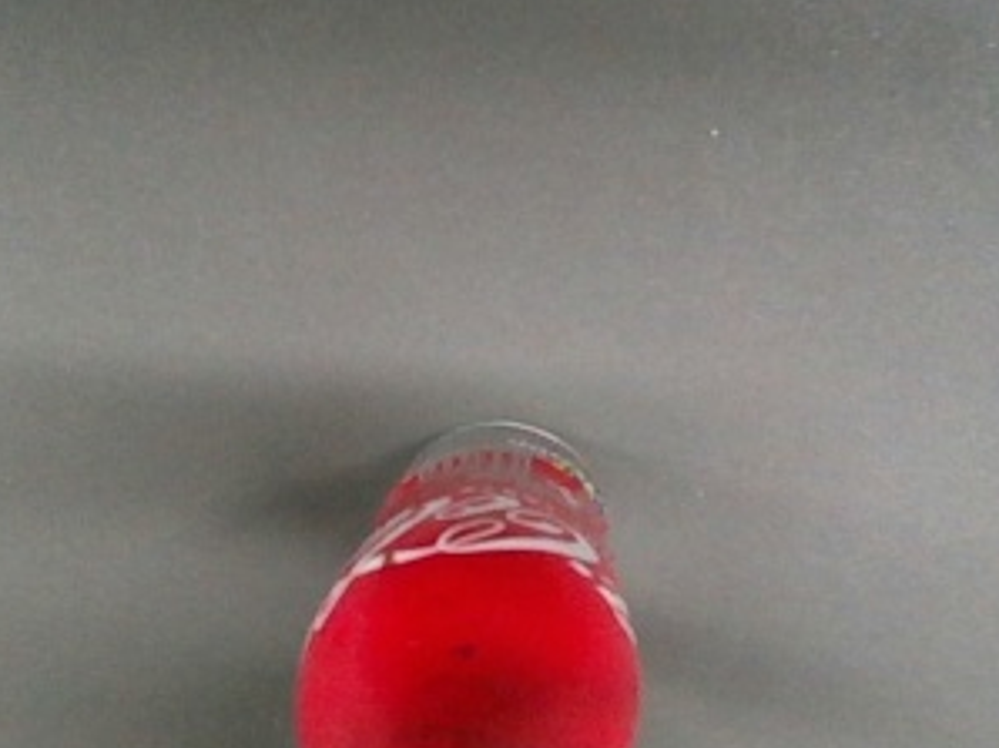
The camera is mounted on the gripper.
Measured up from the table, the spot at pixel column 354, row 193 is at 0.0 cm.
